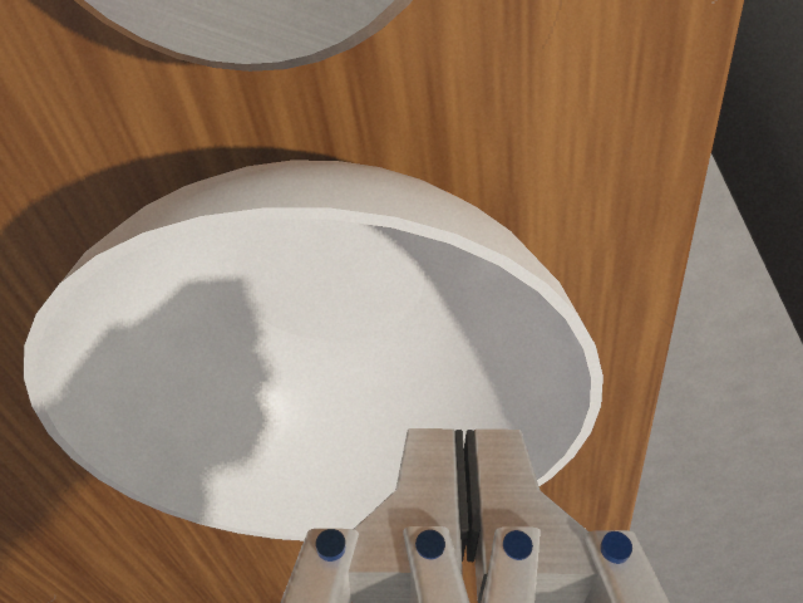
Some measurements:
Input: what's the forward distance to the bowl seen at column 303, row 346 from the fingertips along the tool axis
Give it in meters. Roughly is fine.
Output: 0.09m
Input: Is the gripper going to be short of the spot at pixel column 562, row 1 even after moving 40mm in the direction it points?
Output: yes
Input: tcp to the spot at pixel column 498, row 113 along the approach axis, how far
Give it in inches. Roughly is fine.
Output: 4in
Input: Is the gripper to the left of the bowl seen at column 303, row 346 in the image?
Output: no
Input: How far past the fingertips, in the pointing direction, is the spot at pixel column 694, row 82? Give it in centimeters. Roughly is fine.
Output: 10cm
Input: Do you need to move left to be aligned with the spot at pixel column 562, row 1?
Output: no
